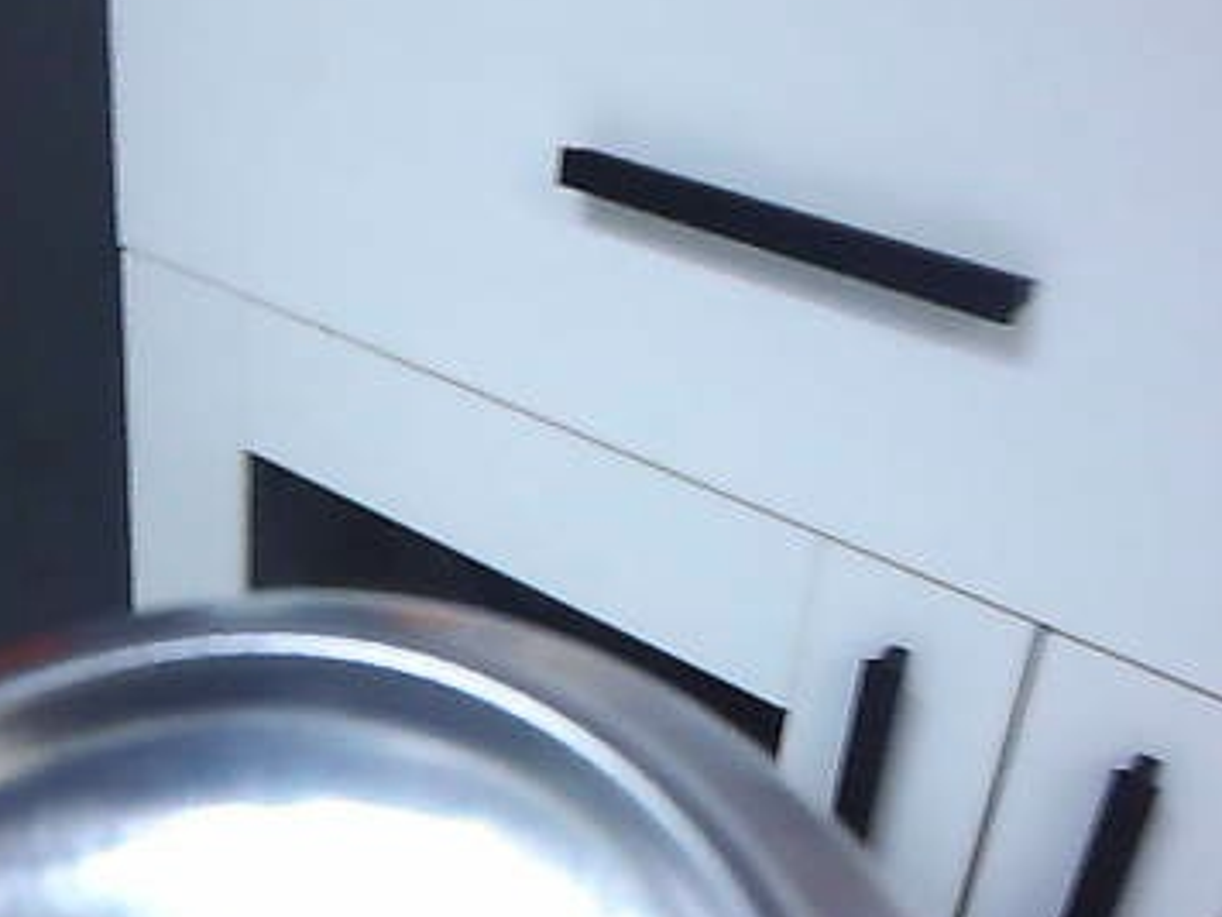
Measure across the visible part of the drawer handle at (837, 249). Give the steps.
Real span ≈ 14.3 cm
Edge pixels: (560, 166), (1027, 306)
Span in the image = √((1027 − 560)² + (306 − 166)²) = 488 px
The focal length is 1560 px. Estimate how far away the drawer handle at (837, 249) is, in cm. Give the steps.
Depth = focal length × real span ÷ span in the image = 1560 × 14.3 ÷ 488 = 45.7 cm
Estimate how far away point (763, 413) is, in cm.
47.5
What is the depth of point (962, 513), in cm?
44.8
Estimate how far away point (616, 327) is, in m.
0.49
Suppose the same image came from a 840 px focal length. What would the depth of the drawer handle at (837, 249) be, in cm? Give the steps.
Depth = focal length × real span ÷ span in the image = 840 × 14.3 ÷ 488 = 24.6 cm
